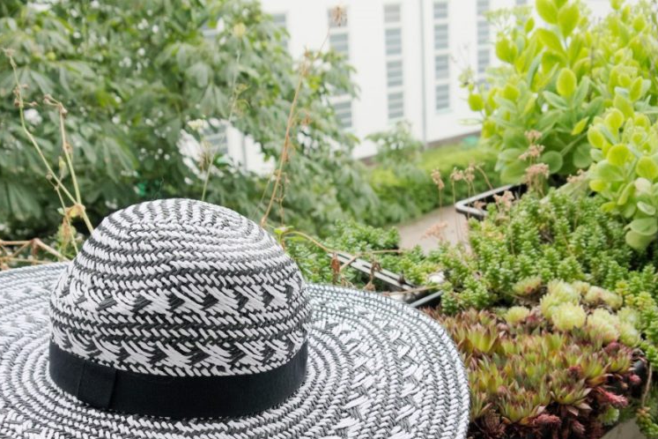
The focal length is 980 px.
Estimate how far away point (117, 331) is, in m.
0.655
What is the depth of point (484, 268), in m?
1.018
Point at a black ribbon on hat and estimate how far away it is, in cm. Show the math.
Location: (175, 388)
Endpoints: (53, 381), (292, 391)
Apparent size = √((292 − 53)² + (391 − 381)²) = 239 px
Real size ≈ 16.4 cm
Distance from the camera = focal length × real size ÷ apparent size = 980 × 16.4 ÷ 239 = 67.2 cm
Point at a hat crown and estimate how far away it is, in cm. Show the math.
Location: (180, 294)
Endpoints: (54, 289), (306, 298)
Apparent size = √((306 − 54)² + (298 − 289)²) = 252 px
Real size ≈ 17.1 cm
Distance from the camera = focal length × real size ÷ apparent size = 980 × 17.1 ÷ 252 = 66.5 cm
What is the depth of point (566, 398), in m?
0.802
